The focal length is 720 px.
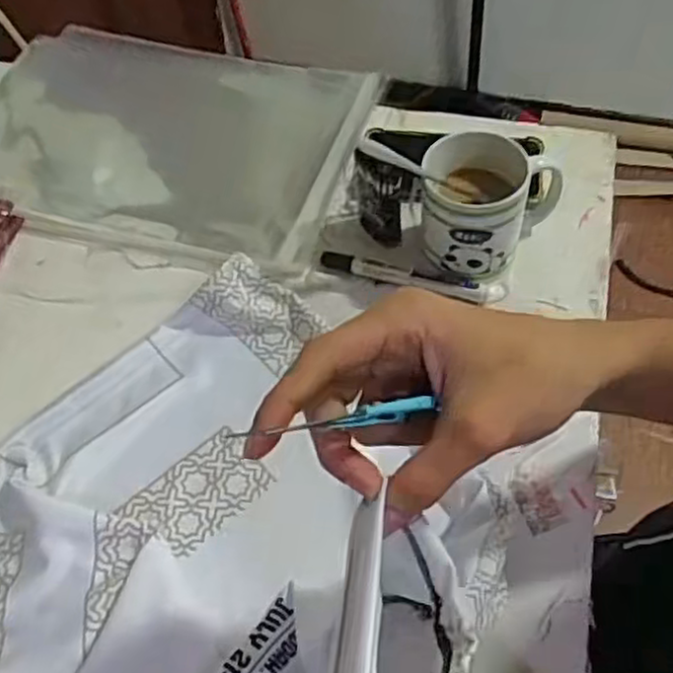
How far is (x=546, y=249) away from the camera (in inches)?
24.34

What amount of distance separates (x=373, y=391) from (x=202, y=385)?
0.951 feet

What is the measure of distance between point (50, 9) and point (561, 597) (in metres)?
1.915

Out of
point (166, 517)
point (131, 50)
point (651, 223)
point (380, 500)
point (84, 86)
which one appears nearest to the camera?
point (380, 500)

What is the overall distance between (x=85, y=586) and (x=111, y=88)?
0.644 metres

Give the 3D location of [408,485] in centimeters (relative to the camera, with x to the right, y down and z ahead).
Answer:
(2.7, 5.6, 27.2)

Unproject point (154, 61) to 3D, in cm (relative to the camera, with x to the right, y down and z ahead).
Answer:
(-20.1, -30.4, 80.7)

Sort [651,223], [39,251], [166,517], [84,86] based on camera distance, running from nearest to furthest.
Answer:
1. [166,517]
2. [39,251]
3. [84,86]
4. [651,223]

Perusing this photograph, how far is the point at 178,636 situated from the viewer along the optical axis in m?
0.458

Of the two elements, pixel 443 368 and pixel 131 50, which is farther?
pixel 131 50

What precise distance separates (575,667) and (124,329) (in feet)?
1.366

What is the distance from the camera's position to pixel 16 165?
887 millimetres

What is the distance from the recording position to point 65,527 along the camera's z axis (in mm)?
496

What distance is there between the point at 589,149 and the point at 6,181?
0.675 meters

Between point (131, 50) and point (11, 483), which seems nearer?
point (11, 483)

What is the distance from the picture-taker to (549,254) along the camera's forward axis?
61.8cm

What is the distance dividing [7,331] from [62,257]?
0.267 feet

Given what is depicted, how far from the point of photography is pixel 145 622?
1.527ft

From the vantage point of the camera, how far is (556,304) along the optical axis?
573 mm

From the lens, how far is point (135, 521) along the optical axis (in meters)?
0.502

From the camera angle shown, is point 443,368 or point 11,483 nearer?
point 443,368

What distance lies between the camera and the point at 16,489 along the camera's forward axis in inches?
19.92

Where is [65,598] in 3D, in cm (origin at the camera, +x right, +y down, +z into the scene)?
(-17.6, 17.0, 47.6)
